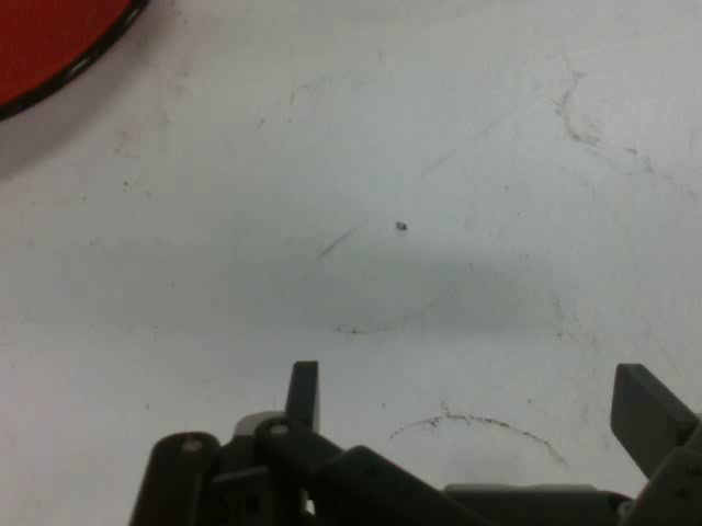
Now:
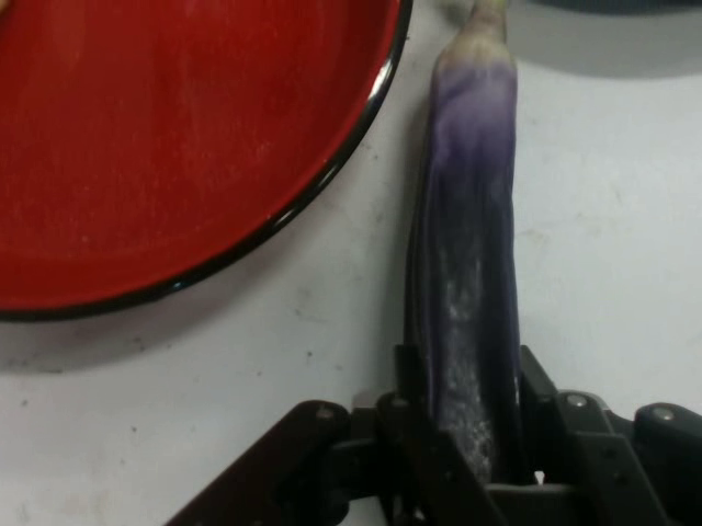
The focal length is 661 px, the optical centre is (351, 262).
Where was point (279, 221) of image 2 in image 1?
[77, 63]
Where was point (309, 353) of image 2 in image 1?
[121, 181]
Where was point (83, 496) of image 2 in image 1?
out of view
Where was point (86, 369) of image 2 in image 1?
out of view
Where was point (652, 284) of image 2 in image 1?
[397, 125]
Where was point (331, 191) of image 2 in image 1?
[143, 48]
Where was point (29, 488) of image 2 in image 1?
out of view
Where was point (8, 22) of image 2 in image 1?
out of view
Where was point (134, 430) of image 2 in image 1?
out of view
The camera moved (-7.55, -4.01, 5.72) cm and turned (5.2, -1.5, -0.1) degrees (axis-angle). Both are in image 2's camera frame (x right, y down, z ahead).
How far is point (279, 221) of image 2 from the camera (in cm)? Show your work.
Match in image 1: (77, 63)
Lens distortion: small
With the camera's turn undone = (77, 63) rotated by (-5.2, 1.5, 0.1) degrees = (103, 128)
Disparity in x = 103 - 279 = -176 px
Pixels from centre = 103 - 351 = -248 px
Depth = (focal length * move right - pixels from centre * move ahead) / disparity = (661 * (-7.55) - (-248) * 5.72) / (-176) = (-4990.55 - (-1418.56)) / (-176) = -3571.99 / (-176) = 20.3 cm
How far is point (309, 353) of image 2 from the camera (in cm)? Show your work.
Match in image 1: (121, 181)
Lens distortion: small
With the camera's turn undone = (121, 181) rotated by (-5.2, 1.5, 0.1) degrees = (142, 241)
Disparity in x = 142 - 309 = -167 px
Pixels from centre = 142 - 351 = -209 px
Depth = (focal length * move right - pixels from centre * move ahead) / disparity = (661 * (-7.55) - (-209) * 5.72) / (-167) = (-4990.55 - (-1195.48)) / (-167) = -3795.07 / (-167) = 22.7 cm
